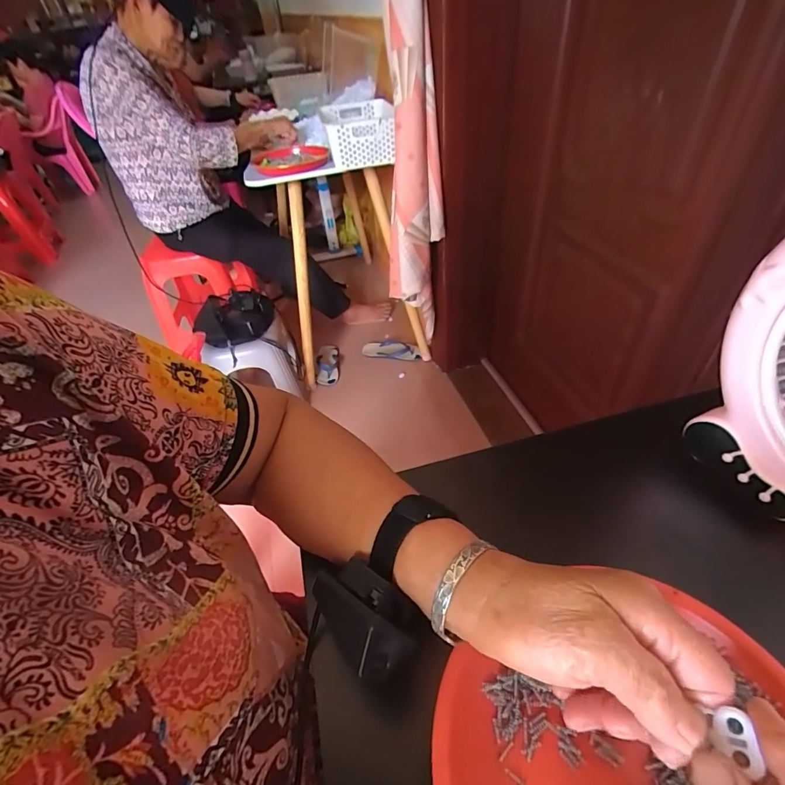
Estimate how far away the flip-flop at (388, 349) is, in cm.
174.4
